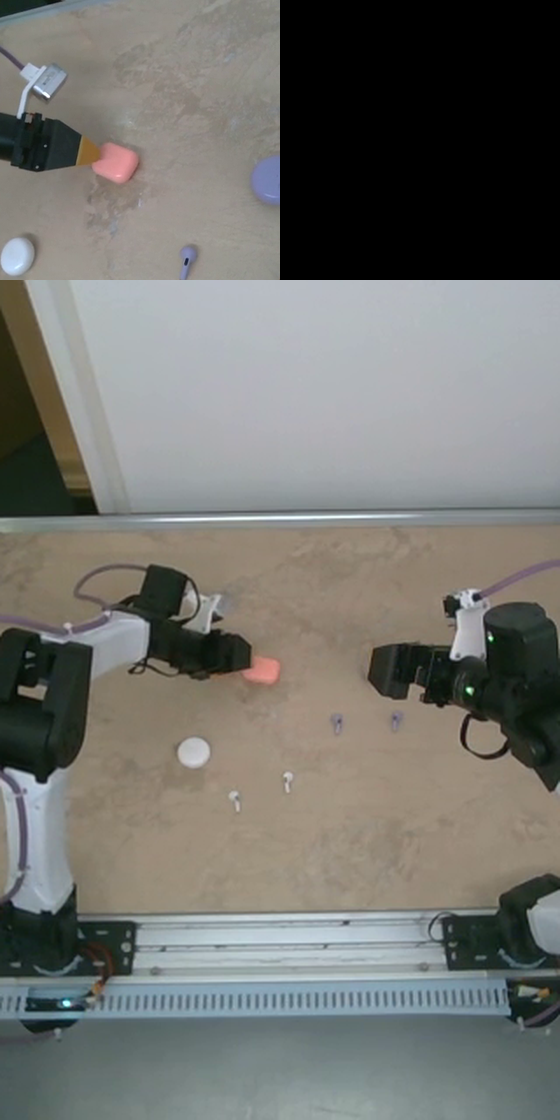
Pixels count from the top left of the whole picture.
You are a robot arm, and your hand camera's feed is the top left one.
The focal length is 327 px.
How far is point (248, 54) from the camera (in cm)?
40.1
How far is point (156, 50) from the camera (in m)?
0.482
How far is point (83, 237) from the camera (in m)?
0.407
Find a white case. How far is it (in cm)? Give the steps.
Position in the image: (18, 256)
Opposite edges: (3, 270), (31, 242)
Apparent span = sqrt((31 - 3)**2 + (270 - 242)**2) = 40 px
Real span ~ 5.1 cm
Depth = focal length * real span / apparent span = 327 * 5.1 / 40 = 41.7 cm
